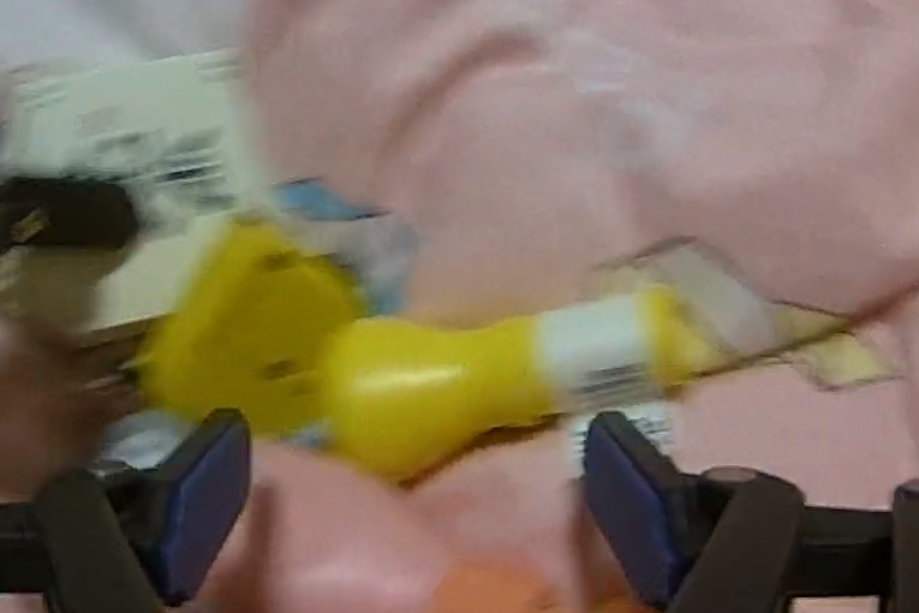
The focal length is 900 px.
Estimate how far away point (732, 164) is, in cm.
19.9
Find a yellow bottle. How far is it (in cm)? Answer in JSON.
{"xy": [403, 391], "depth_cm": 20.0}
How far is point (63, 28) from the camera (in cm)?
24.2
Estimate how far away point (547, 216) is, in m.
0.212
